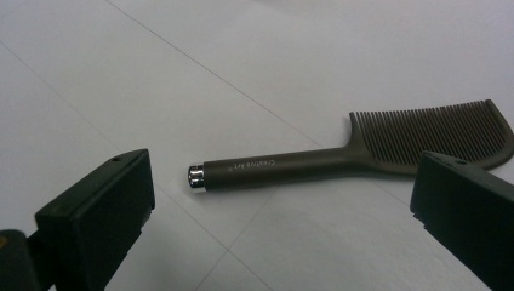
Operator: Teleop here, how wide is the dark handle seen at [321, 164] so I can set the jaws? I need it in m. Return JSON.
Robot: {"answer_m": 0.018}
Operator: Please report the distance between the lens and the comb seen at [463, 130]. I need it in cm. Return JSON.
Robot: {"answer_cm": 18.0}
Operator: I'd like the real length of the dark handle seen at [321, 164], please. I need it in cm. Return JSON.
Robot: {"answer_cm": 10.5}
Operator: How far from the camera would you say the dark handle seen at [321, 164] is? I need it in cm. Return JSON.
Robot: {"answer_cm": 16.6}
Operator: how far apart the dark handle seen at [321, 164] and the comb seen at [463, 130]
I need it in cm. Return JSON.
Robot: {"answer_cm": 10.5}
